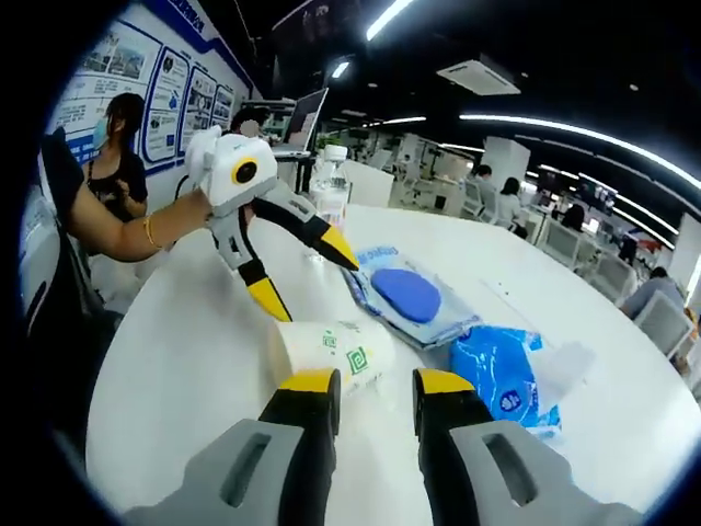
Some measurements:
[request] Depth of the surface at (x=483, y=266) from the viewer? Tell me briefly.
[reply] It's roughly 0.486 metres from the lens.
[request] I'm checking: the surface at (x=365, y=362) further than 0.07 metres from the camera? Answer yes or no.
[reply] Yes.
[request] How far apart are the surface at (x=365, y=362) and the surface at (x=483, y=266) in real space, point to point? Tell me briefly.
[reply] About 0.431 metres apart.
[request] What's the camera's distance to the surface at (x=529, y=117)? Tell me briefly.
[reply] The surface at (x=529, y=117) sits about 3.026 metres away.
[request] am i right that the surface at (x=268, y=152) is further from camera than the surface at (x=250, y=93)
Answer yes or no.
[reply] No.
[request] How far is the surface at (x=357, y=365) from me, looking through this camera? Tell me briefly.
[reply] 0.141 metres.
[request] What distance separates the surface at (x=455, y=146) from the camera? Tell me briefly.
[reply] It's 5.097 metres away.
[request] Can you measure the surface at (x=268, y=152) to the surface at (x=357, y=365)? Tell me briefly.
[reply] Estimated: 0.191 metres.
